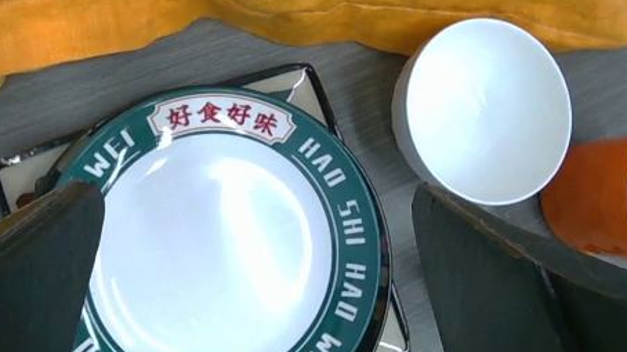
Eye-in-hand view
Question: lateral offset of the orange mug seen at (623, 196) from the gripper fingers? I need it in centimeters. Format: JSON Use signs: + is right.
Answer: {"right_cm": 22.6}

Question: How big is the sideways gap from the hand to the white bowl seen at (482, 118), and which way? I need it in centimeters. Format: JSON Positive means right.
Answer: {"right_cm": 15.8}

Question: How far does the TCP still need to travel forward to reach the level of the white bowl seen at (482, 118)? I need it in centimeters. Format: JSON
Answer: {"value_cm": 16.9}

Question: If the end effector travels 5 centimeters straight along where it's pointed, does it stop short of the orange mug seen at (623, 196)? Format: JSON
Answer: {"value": true}

